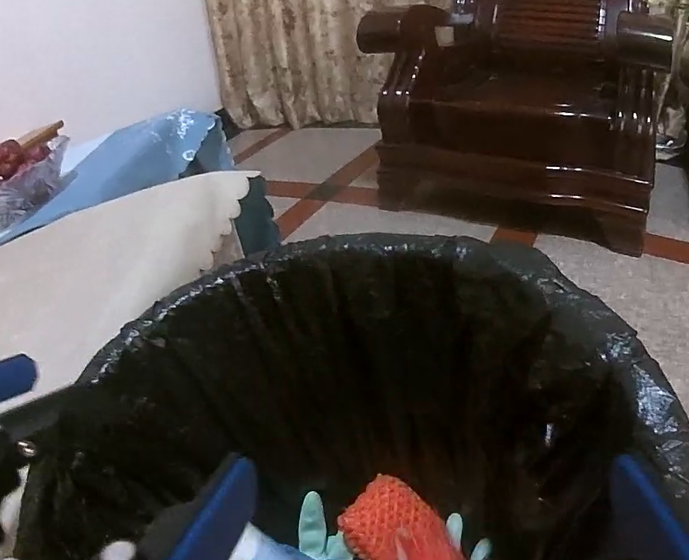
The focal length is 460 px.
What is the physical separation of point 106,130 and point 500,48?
5.949 feet

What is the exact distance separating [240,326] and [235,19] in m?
2.548

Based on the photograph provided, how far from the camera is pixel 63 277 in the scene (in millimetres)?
461

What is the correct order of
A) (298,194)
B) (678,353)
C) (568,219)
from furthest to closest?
(298,194)
(568,219)
(678,353)

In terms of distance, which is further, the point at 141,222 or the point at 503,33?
the point at 503,33

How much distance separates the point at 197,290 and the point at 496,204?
1.226 metres

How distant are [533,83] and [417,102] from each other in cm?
41.1

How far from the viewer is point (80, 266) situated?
46.9cm

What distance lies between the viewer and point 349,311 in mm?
307

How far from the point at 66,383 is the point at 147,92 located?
7.509 feet

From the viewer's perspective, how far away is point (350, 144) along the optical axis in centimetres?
204.0

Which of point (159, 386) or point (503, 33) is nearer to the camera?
point (159, 386)

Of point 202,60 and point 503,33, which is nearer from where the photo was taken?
point 503,33

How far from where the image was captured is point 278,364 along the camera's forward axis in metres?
0.325

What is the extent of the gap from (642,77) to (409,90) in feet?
2.050

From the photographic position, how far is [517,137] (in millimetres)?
1077

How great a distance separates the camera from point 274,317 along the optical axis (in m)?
0.312

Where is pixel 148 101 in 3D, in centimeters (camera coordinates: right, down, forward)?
(-107.3, -94.8, 216.5)

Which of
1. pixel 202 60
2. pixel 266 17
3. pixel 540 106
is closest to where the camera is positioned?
pixel 540 106

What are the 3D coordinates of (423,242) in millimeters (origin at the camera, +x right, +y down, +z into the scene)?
(48, -24, 282)

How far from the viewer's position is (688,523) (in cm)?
6.5

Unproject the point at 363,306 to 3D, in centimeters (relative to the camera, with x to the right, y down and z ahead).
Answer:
(1.2, 1.7, 30.2)

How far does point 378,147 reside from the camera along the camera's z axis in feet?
4.376
